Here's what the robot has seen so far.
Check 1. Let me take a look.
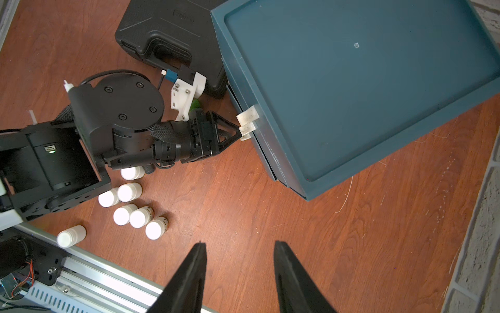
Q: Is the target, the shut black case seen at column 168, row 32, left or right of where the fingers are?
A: left
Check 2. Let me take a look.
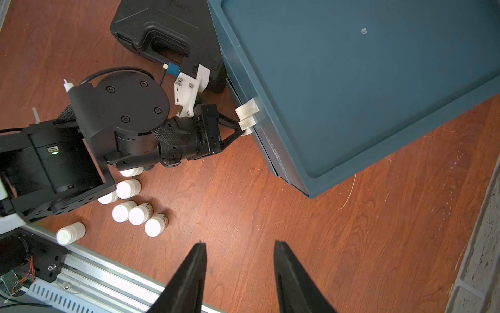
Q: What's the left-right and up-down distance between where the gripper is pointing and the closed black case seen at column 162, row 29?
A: 14.8 cm to the left, 13.4 cm up
